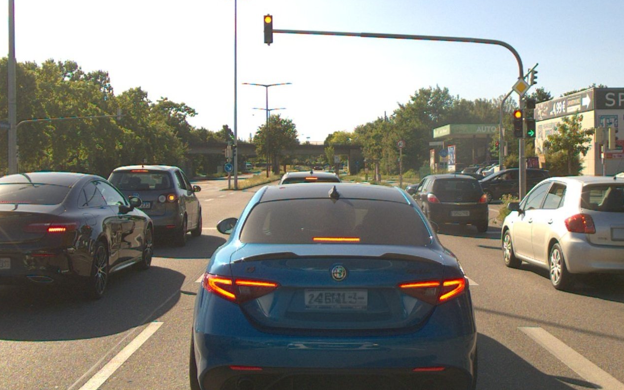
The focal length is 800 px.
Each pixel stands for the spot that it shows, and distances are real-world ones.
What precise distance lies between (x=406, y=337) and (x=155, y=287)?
664cm

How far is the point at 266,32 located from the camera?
24.2 meters

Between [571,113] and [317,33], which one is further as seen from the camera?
[571,113]

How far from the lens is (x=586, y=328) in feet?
26.1

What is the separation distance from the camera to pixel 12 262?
865cm

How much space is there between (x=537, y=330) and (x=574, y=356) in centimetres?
112

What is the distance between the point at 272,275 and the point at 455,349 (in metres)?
1.12

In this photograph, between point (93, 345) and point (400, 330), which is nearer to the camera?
point (400, 330)

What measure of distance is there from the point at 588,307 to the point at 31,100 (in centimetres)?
6885

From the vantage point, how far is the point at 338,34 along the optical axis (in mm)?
24555

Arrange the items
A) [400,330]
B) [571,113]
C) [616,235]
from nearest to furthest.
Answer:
[400,330] → [616,235] → [571,113]

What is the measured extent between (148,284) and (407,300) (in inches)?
270

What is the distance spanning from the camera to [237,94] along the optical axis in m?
61.4

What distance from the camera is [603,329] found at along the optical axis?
7.94 m

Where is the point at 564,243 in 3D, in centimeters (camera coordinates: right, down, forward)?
(343, 63, 1075)

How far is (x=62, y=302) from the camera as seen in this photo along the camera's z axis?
9.29m

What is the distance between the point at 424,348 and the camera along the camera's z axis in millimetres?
4525

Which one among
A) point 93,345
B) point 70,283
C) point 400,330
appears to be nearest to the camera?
point 400,330

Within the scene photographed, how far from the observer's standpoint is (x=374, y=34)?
80.7ft

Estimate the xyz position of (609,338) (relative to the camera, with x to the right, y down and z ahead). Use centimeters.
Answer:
(282, 130, 755)

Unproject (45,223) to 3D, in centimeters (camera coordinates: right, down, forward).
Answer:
(-287, 29, 871)

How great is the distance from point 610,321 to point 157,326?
15.5 feet

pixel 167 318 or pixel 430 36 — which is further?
pixel 430 36
